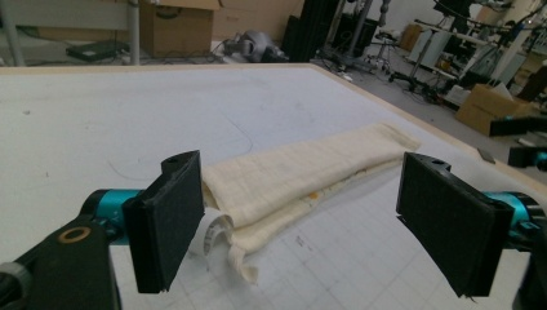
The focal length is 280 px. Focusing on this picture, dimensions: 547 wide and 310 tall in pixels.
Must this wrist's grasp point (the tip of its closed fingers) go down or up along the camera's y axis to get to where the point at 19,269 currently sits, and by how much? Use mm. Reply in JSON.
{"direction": "down", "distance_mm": 17}

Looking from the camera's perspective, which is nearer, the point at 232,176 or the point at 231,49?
the point at 232,176

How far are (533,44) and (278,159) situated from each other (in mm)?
4199

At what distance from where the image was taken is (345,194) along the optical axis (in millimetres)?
284

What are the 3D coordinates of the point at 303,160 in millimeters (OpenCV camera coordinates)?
(30, 6, 277)

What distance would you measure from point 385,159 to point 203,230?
241 mm

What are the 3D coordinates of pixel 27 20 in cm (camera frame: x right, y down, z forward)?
(-123.1, -67.6, 139.4)

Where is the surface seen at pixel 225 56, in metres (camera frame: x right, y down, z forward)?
(-0.449, -0.913, 2.582)

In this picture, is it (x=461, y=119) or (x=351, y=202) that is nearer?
(x=351, y=202)

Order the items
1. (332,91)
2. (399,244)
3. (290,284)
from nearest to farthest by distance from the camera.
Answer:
1. (290,284)
2. (399,244)
3. (332,91)

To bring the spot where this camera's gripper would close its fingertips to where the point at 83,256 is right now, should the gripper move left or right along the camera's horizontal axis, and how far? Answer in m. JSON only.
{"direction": "left", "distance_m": 0.051}

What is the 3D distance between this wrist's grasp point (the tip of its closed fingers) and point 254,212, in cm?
10.7

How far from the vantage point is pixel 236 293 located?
17.3 cm

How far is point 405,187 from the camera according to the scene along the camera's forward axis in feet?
0.34

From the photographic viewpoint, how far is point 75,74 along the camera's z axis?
0.36m

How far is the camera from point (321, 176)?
260 mm

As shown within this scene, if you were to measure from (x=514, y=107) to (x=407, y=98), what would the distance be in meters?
0.91

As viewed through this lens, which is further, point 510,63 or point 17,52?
point 510,63

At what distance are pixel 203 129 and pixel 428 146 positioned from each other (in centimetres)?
34.2

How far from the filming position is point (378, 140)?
36.6 centimetres

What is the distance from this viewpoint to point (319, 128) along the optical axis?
1.293ft

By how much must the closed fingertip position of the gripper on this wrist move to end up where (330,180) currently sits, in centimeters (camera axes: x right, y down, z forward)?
(4.5, 1.6, 15.4)

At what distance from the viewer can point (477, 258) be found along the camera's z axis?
66 mm

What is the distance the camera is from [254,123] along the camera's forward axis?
36.1 cm

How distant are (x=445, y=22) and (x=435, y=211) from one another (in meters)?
4.39

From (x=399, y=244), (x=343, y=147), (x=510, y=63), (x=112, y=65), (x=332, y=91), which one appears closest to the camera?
(x=399, y=244)
